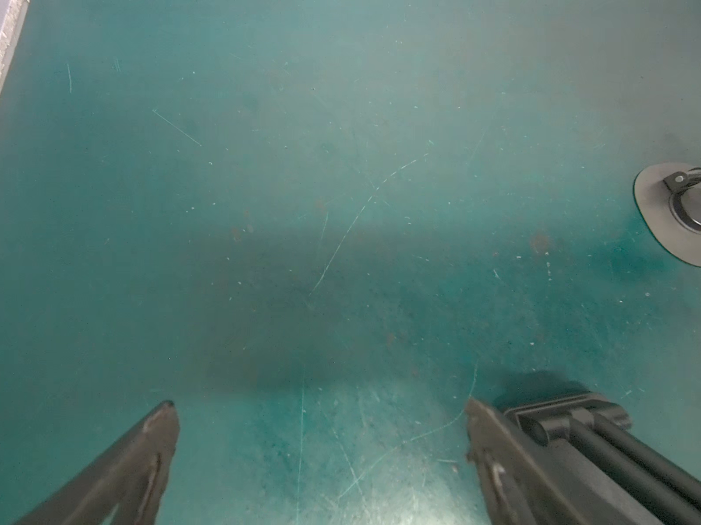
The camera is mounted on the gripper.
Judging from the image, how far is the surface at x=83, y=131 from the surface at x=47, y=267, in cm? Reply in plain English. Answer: The real-world distance between the surface at x=83, y=131 and the surface at x=47, y=267 is approximately 10.3 centimeters.
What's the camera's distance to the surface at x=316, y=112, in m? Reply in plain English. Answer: The distance between the lens and the surface at x=316, y=112 is 0.238 meters.
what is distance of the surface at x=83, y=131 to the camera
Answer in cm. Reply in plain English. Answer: The surface at x=83, y=131 is at a depth of 20.6 centimeters.
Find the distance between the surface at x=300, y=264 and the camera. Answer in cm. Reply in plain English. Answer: From the viewpoint of this photo, the surface at x=300, y=264 is 20.0 centimeters away.
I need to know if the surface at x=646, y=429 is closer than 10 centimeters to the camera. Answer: no
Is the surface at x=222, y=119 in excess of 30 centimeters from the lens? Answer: no
